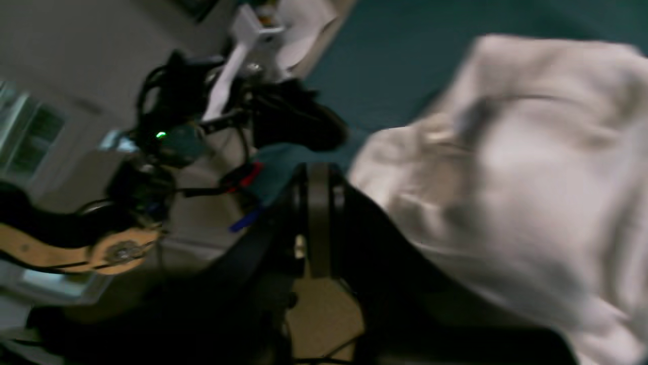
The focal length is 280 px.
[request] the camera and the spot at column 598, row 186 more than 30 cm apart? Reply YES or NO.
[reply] NO
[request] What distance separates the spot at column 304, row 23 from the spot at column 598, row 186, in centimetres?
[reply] I get 55.8 cm.
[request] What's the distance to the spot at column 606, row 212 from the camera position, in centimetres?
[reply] Its depth is about 16.8 cm.
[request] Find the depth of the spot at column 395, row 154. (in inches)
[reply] Estimated at 11.4 in.
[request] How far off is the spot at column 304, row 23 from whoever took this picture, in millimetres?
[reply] About 569 mm from the camera.
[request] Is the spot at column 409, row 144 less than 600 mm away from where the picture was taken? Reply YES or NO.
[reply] YES
